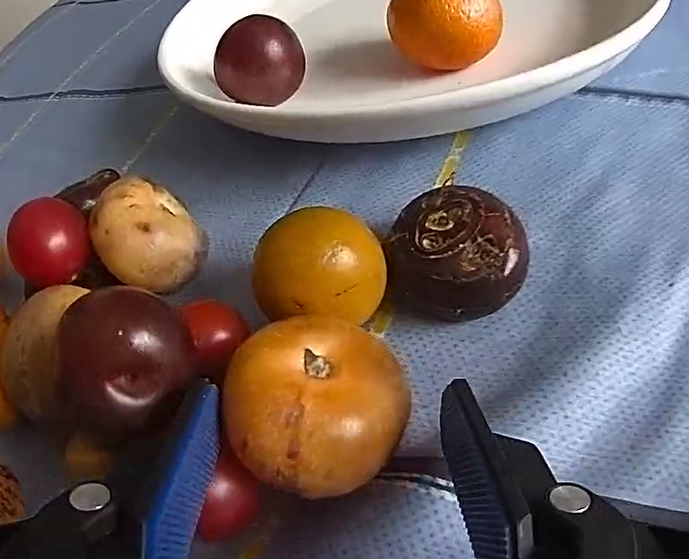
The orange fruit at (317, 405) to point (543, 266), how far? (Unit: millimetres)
88
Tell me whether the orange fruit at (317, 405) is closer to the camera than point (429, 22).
yes
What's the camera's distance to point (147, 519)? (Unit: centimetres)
7.2
